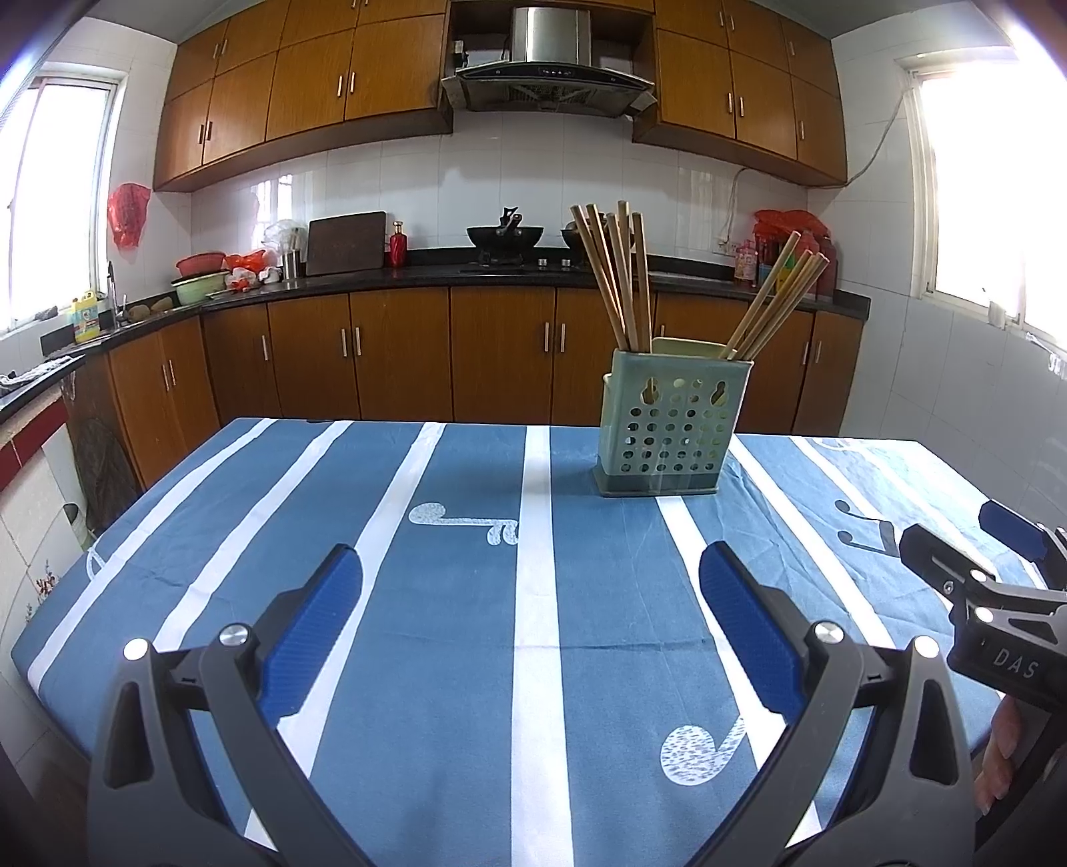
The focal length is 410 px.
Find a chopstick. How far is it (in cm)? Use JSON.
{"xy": [575, 212], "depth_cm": 27.0}
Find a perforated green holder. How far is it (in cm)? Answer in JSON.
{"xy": [672, 405], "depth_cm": 34.9}
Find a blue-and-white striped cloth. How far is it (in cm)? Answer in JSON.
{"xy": [531, 687], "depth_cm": 20.4}
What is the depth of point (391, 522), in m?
0.340
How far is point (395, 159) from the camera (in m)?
1.596
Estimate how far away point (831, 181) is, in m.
1.410
